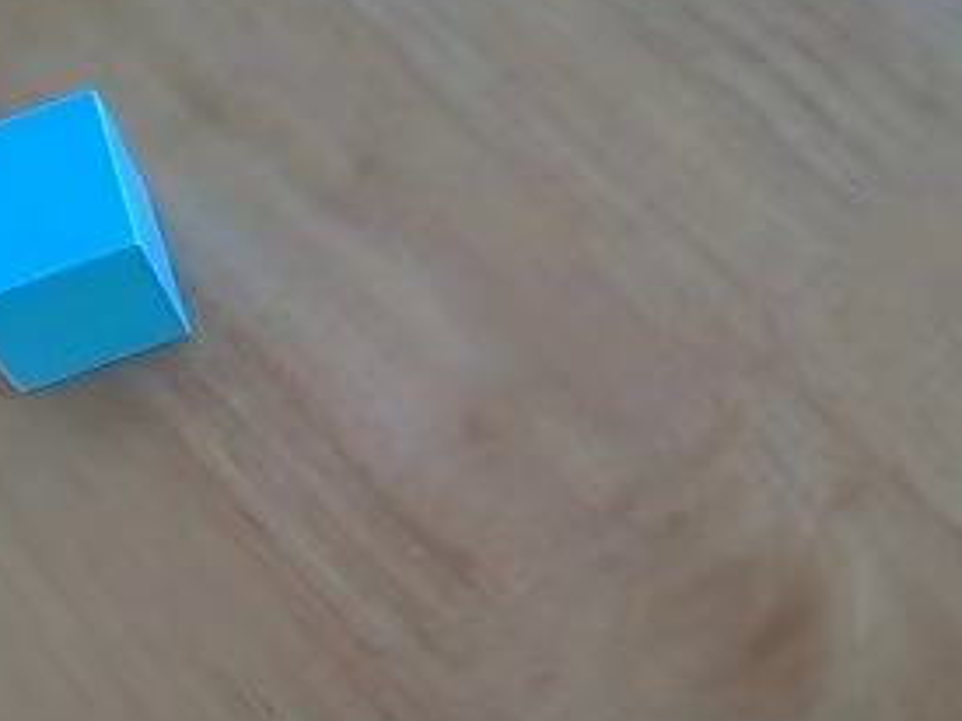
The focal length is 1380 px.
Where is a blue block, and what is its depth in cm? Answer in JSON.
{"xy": [57, 271], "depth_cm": 20.1}
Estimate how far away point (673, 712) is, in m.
0.197
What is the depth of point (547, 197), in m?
0.229
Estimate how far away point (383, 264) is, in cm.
22.9
